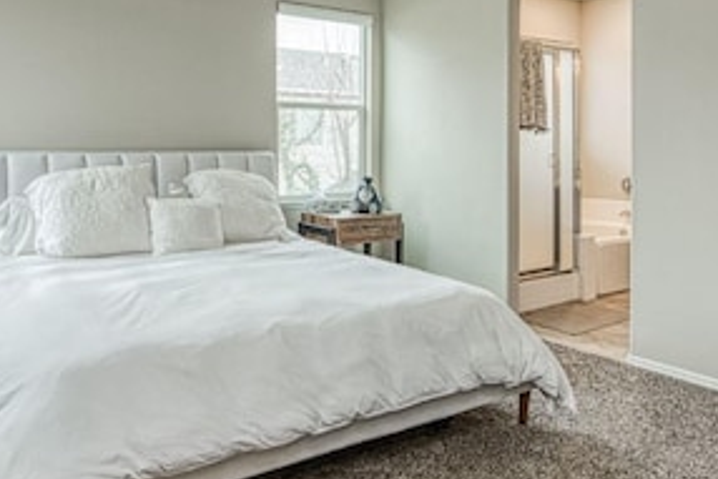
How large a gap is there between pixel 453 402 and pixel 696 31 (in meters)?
2.24

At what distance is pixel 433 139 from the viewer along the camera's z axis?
5.05 metres

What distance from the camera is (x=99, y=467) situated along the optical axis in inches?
75.4

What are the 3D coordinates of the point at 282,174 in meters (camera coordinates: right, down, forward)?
(-0.58, -0.51, 5.09)

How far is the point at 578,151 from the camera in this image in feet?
19.8

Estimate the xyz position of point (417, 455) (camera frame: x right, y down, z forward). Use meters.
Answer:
(0.22, 0.81, 2.83)

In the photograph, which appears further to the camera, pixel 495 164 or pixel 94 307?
pixel 495 164

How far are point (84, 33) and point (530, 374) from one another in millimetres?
3176

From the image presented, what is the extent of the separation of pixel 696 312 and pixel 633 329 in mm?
382

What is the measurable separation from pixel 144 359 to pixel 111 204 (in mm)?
1691

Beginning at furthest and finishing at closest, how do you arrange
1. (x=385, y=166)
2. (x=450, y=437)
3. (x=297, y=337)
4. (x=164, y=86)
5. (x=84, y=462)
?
(x=385, y=166) → (x=164, y=86) → (x=450, y=437) → (x=297, y=337) → (x=84, y=462)

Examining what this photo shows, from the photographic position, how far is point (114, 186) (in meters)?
3.63

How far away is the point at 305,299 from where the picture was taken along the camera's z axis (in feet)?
8.55

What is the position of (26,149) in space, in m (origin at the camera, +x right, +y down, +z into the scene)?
(-1.97, -0.54, 3.90)

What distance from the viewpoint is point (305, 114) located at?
514cm

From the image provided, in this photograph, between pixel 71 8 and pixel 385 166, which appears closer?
pixel 71 8

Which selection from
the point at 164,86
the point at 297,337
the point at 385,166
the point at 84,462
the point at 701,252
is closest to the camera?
the point at 84,462

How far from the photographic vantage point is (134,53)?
4.21 meters

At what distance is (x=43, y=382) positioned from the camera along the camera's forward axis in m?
1.98

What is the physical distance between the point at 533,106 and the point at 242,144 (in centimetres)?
242

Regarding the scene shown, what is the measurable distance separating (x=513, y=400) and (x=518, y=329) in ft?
1.88

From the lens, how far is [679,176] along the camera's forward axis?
364cm

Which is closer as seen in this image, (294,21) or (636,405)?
(636,405)
